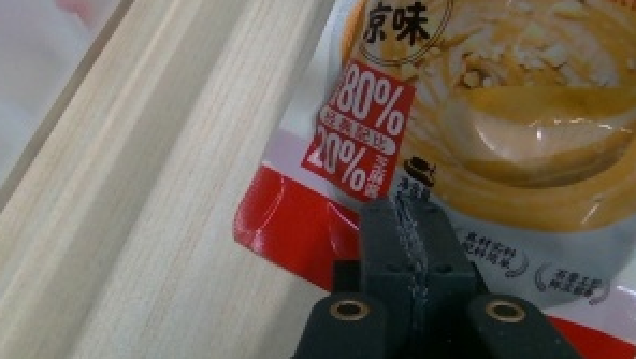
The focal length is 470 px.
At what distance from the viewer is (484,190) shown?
0.301ft

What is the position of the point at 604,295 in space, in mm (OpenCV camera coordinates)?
(59, 24, 90)

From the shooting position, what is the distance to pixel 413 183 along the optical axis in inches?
3.77

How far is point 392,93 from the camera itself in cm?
10.9

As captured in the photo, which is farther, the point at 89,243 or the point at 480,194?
the point at 89,243

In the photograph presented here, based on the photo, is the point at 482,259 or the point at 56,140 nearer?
the point at 482,259

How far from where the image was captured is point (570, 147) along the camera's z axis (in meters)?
0.099

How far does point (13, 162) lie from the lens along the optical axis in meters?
0.116

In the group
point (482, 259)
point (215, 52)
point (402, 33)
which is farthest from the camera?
point (215, 52)

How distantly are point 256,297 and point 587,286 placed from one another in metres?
0.072

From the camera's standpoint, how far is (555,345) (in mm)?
58

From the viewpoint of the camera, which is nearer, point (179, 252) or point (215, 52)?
point (179, 252)

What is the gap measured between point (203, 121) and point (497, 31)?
0.076 m

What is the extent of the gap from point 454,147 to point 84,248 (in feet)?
0.293

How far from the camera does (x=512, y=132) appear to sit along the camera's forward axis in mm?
101

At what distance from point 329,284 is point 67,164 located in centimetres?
7.3

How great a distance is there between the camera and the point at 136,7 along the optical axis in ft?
0.463

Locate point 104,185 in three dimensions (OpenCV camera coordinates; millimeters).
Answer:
(-52, 2, 120)

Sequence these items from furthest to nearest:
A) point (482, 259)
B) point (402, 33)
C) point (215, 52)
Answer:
point (215, 52) > point (402, 33) > point (482, 259)

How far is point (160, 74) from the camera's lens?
0.133 m

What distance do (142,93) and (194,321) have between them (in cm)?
6.3

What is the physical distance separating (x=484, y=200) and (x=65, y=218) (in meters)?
0.097

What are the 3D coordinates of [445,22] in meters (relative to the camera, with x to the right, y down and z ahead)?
(0.028, -0.035, 0.103)
